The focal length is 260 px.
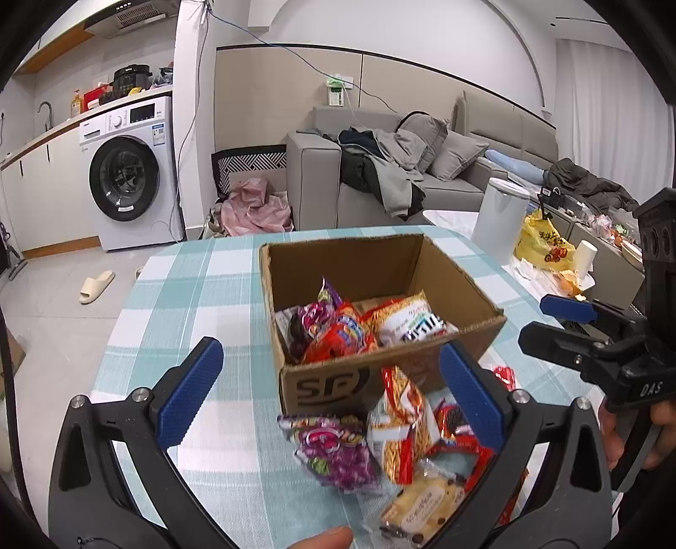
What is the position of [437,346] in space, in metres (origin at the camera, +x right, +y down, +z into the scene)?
(0.099, 0.077, 0.221)

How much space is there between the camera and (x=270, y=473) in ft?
0.671

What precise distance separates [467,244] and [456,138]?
1.719 metres

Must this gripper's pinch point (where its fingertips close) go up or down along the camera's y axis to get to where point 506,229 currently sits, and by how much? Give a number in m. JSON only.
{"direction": "up", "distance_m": 0.160}

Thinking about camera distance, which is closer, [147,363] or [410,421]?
[410,421]

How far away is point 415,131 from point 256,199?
4.729 ft

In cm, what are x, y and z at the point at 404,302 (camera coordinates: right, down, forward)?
(9.1, 4.6, 31.0)

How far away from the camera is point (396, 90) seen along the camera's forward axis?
2.047 m

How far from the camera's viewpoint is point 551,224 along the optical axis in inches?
32.04

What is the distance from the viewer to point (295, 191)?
1.562 meters

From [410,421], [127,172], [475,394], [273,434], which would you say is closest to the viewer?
[475,394]

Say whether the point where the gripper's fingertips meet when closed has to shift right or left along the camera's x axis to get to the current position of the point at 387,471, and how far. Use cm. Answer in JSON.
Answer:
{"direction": "right", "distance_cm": 4.6}

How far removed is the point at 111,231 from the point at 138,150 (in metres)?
0.685

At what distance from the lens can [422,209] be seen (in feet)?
5.536

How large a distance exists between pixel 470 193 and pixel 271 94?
1.858 metres

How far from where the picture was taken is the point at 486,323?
236mm

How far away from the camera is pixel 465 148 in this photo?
6.035ft

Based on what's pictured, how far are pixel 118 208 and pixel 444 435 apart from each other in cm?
205.0

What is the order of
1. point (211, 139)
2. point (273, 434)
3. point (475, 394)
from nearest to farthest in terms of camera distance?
point (475, 394), point (273, 434), point (211, 139)

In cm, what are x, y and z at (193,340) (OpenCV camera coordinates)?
(-21.2, 11.7, 34.8)

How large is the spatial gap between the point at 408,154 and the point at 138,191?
1.982 meters

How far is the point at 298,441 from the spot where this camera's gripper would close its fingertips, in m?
0.143

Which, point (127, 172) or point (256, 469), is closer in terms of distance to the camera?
point (256, 469)

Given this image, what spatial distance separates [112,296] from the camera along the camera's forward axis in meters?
1.161

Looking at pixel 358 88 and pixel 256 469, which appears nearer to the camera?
pixel 256 469

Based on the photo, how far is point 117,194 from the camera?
1.352 meters

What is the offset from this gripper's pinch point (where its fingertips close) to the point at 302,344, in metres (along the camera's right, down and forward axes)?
(-0.033, 0.058, 0.161)
